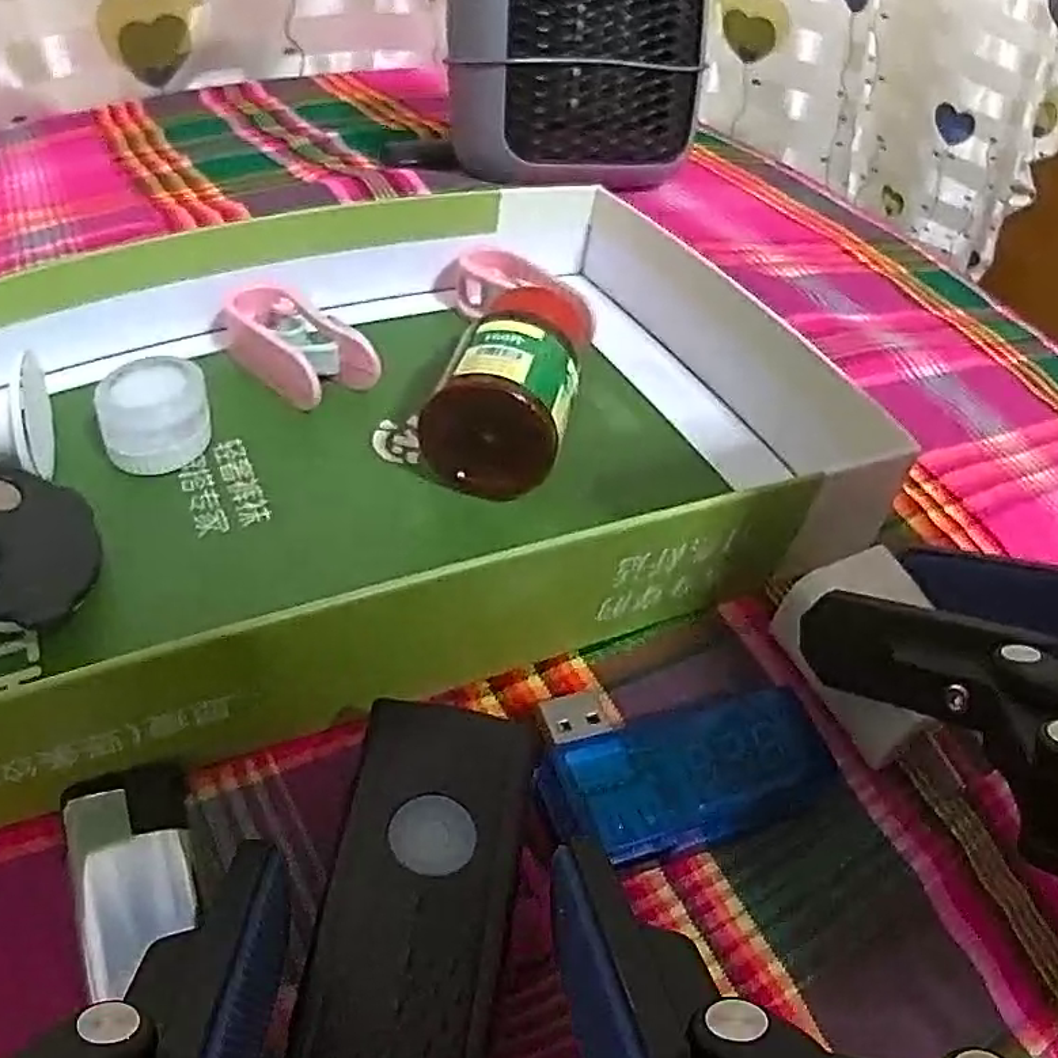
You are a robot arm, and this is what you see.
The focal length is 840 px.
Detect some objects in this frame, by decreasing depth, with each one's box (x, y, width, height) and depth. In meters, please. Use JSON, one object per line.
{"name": "pink plastic clip", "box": [440, 247, 118, 72], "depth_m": 0.227}
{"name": "pink plastic clip", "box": [216, 282, 166, 128], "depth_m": 0.197}
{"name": "brown glass bottle", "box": [417, 285, 177, 216], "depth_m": 0.173}
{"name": "blue USB device", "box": [536, 687, 301, 180], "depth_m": 0.135}

